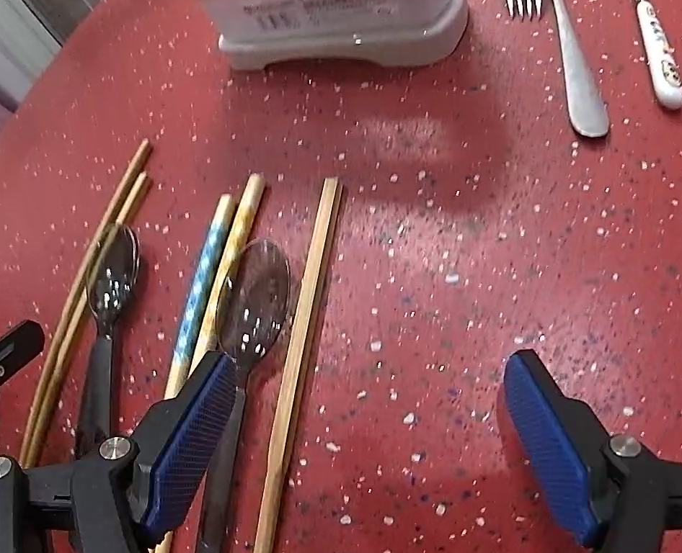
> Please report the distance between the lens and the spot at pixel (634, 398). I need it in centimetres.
11.8 cm
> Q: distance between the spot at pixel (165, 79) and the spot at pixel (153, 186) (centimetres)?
11.3 cm
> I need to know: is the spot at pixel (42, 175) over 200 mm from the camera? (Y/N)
Y
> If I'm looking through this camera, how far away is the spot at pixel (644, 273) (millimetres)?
132 mm
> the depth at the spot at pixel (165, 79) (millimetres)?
294 mm
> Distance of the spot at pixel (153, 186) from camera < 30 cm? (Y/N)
Y
